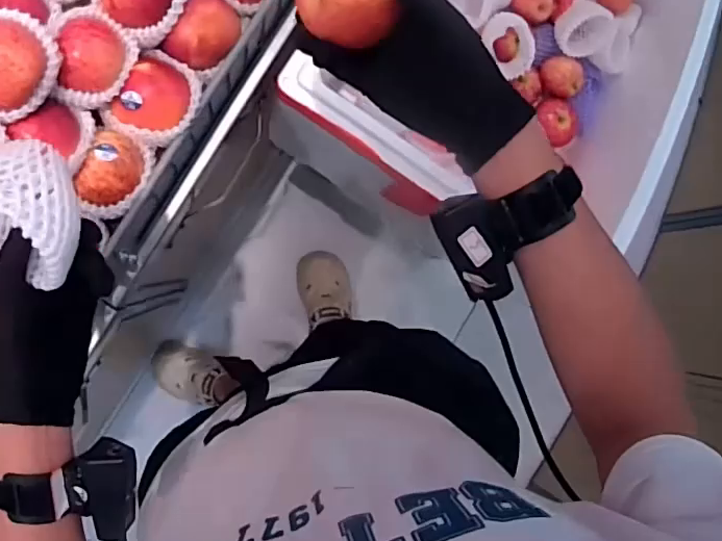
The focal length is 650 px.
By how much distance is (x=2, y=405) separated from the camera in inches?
14.06

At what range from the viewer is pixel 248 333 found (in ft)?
4.933

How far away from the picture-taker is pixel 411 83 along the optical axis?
0.424 m

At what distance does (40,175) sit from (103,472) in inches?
7.79

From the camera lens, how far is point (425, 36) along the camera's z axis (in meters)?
0.410

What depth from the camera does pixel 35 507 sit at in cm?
36.1

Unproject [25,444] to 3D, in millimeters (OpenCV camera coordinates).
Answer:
(-208, 118, 363)

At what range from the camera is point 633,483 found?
0.974ft

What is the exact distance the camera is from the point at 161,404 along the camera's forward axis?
1.412 meters

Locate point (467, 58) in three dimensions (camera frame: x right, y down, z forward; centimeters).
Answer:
(7.4, -13.5, 40.4)

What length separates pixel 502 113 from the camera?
0.411 meters

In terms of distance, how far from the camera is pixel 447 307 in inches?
61.44

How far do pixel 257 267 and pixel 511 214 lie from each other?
46.04 inches

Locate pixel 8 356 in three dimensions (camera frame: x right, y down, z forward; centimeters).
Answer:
(-21.3, 5.8, 35.2)
